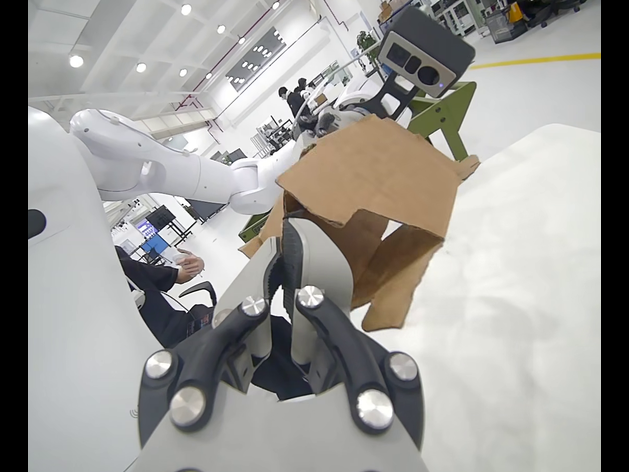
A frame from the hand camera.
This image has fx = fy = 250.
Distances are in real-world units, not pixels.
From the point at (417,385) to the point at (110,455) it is 344 millimetres.
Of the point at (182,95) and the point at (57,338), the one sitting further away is the point at (182,95).
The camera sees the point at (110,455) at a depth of 223 millimetres.
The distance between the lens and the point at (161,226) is 4492 millimetres.
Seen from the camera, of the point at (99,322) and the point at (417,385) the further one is the point at (99,322).
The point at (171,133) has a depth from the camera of 5330 millimetres.
